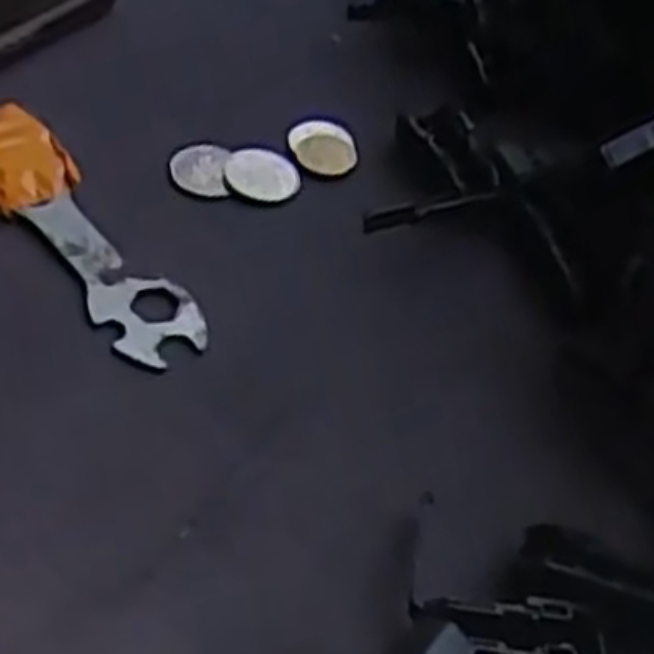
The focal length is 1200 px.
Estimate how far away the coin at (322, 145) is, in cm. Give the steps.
Opposite edges: (289, 149), (357, 149)
Physical size ≈ 2.3 cm
Apparent size = 357 - 289 = 68 px
Depth = focal length · physical size / apparent size = 1200 · 2.3 / 68 = 40.6 cm
